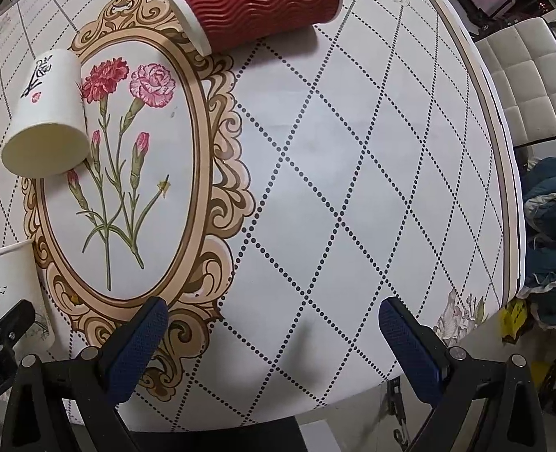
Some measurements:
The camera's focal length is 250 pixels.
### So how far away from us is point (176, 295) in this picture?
168 millimeters

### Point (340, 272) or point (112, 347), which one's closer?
point (112, 347)

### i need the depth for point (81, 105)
126 millimeters

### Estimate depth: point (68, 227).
152 millimeters

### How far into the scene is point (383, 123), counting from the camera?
193 millimeters

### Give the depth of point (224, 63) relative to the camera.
170 millimeters

